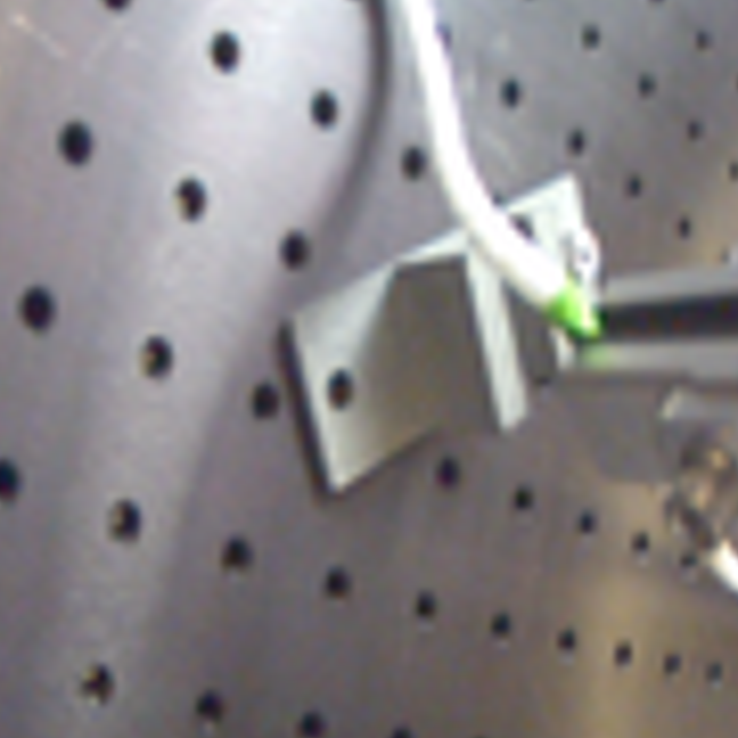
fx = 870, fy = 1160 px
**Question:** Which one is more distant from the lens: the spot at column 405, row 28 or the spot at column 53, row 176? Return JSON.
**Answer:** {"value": "spot at column 405, row 28"}

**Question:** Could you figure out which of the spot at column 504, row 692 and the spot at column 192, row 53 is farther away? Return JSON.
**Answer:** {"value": "spot at column 504, row 692"}

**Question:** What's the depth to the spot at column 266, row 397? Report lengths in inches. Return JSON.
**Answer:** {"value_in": 7.5}

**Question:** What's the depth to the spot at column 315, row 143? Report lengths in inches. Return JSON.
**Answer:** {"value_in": 7.3}

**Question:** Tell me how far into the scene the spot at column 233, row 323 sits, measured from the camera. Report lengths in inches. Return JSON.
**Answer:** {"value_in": 7.0}

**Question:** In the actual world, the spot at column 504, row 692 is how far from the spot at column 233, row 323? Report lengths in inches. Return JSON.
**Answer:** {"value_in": 4.1}

